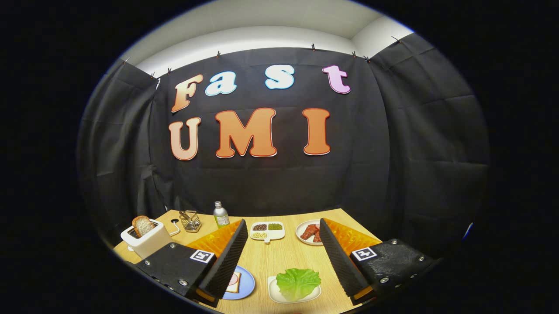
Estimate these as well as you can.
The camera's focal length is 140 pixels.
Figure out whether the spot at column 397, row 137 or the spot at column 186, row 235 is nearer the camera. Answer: spot at column 186, row 235
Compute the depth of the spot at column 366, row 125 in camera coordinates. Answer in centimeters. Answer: 79.4
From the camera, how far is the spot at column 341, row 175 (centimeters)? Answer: 82.4
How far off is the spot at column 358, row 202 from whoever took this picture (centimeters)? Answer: 83.8
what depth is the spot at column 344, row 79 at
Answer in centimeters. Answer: 76.9
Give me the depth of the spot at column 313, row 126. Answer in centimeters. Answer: 78.8
